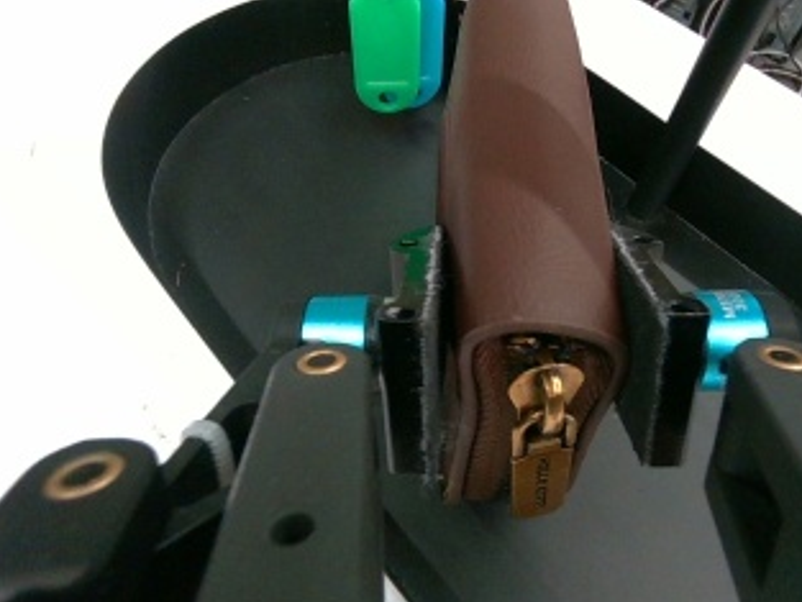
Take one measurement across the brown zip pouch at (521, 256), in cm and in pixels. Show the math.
Actual span ~ 2.9 cm
Endpoints: (450, 257), (614, 256)
Apparent span = sqrt((614 - 450)**2 + (257 - 256)**2) = 164 px
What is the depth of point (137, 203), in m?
0.176
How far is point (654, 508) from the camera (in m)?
0.148
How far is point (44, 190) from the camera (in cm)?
18.7
